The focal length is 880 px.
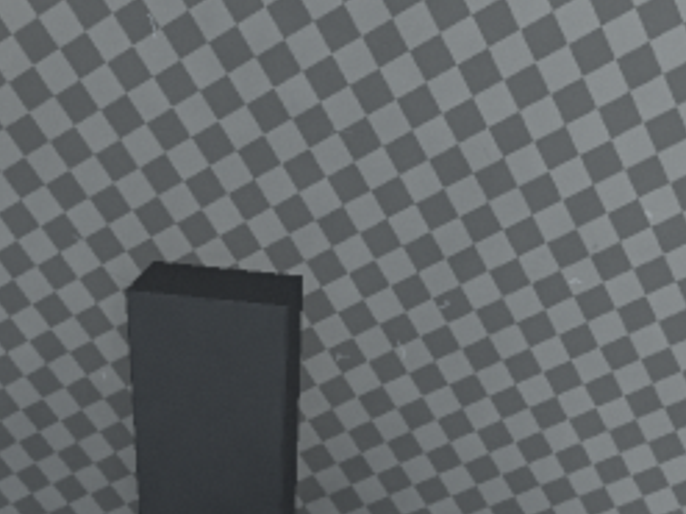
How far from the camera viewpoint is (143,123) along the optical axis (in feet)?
0.74

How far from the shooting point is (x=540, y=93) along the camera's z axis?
211mm

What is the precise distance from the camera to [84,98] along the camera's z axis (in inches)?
8.91

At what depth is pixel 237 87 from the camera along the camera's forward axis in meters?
0.22

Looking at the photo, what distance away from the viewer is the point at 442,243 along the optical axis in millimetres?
226
